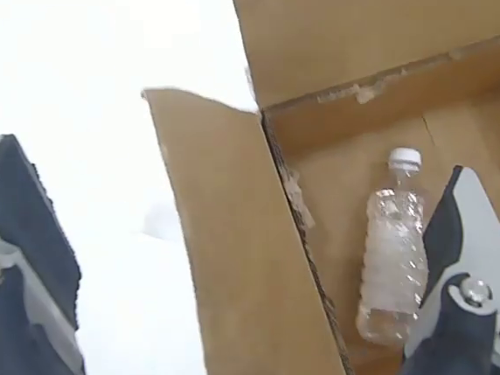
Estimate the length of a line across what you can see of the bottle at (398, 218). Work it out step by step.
Physical size ≈ 18.5 cm
Edge pixels: (387, 345), (405, 148)
Apparent size = √((405 − 387)² + (345 − 148)²) = 198 px
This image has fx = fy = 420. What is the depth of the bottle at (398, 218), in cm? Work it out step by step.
Depth = focal length × physical size / apparent size = 420 × 18.5 / 198 = 39.2 cm
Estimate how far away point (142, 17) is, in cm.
50.9
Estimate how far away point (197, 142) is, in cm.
21.1
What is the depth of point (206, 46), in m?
0.496
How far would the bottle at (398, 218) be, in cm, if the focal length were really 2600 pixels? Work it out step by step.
Depth = focal length × physical size / apparent size = 2600 × 18.5 / 198 = 242.9 cm
